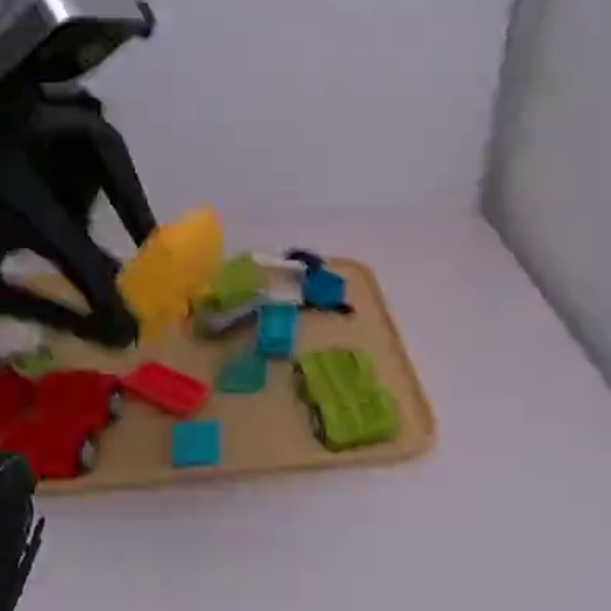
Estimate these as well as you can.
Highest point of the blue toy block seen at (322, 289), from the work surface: 1.2in.
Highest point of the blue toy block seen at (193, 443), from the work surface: 1.1in.
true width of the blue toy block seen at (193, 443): 1.3in.
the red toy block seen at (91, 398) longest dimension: 2.5in.
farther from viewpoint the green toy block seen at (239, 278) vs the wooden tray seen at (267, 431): The green toy block.
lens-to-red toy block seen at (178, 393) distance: 18.9in.
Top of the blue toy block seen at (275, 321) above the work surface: 1.0in.
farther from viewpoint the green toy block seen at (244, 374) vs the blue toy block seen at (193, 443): The green toy block.
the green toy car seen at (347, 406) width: 2.3in.
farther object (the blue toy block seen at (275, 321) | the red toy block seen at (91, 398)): The blue toy block.
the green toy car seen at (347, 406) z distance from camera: 18.0in.
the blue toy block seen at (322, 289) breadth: 1.6in.
